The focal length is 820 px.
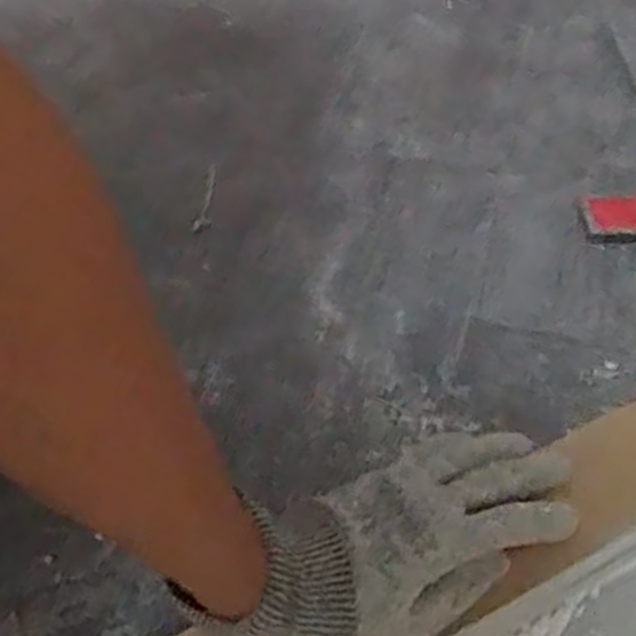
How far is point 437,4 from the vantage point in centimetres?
79.8

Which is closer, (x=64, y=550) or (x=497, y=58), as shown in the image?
(x=64, y=550)

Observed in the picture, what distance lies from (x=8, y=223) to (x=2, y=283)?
1.8cm

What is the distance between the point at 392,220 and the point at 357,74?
0.606ft

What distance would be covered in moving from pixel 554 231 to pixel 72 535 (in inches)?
15.69

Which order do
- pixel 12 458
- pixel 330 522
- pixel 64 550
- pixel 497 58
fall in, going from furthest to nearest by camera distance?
1. pixel 497 58
2. pixel 64 550
3. pixel 330 522
4. pixel 12 458

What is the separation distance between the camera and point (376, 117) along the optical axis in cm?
70.0

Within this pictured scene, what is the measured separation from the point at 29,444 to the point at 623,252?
0.481 m

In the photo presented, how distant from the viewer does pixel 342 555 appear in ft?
1.343

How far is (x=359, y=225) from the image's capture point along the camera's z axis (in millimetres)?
627

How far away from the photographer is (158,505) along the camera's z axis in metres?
0.316

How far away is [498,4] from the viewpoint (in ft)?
2.621

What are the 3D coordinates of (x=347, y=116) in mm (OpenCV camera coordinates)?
(26, -177, 704)

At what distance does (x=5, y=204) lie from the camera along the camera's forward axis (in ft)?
0.701

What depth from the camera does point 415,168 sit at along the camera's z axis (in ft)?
2.192

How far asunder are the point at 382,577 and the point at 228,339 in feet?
0.694

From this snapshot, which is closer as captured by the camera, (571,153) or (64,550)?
(64,550)

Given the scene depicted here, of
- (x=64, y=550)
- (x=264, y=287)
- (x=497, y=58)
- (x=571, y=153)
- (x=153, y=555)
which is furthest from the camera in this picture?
(x=497, y=58)

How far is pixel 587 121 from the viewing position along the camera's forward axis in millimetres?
696

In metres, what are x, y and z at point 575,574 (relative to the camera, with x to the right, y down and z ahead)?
(0.142, 0.140, 0.455)

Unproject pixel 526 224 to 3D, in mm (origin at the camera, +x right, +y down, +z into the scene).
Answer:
(162, -72, 624)

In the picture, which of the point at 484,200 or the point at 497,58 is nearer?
the point at 484,200

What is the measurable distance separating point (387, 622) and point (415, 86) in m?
0.485
